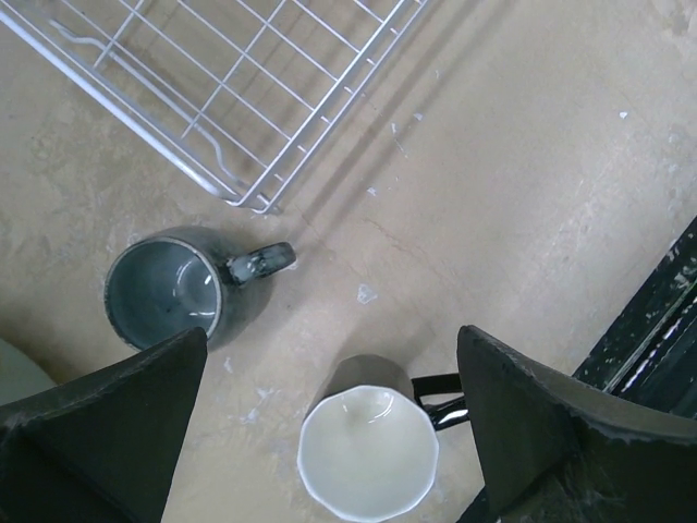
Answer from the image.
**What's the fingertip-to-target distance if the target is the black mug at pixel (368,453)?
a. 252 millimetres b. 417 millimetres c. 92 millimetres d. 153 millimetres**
d. 153 millimetres

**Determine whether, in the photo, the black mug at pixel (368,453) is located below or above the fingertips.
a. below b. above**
a. below

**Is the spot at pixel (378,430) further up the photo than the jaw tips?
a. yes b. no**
b. no

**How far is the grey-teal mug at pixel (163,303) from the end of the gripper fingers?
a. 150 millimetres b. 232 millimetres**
b. 232 millimetres

